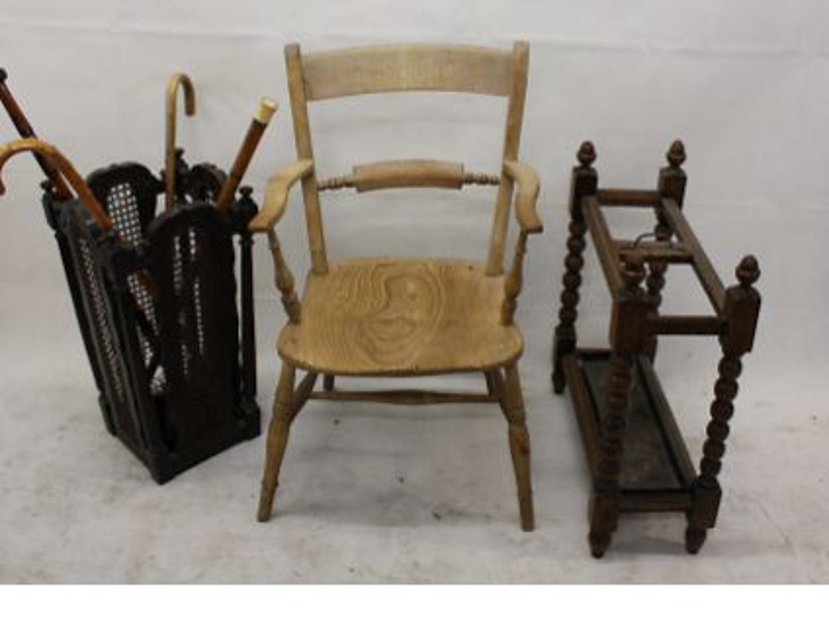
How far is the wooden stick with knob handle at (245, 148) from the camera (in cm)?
189.3
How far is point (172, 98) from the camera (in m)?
2.04
